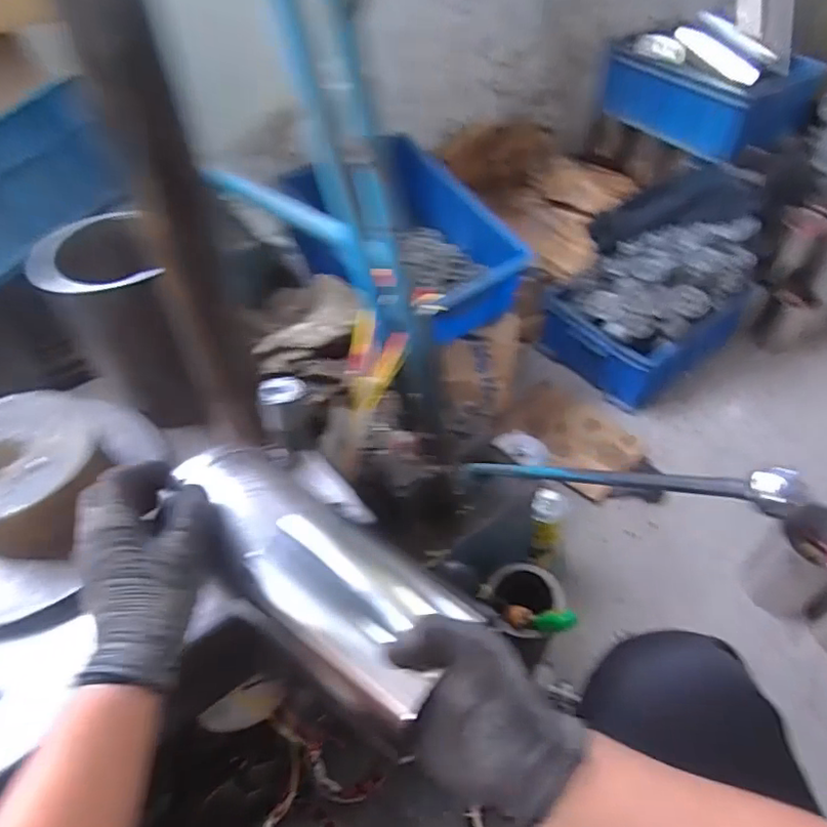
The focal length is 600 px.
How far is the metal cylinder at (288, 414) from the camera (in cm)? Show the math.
Edge pixels: (289, 376), (290, 453)
True span ≈ 8.2 cm
Span in the image = √((290 − 289)² + (453 − 376)²) = 77 px
Distance from the camera = focal length × true span ÷ span in the image = 600 × 8.2 ÷ 77 = 63.9 cm
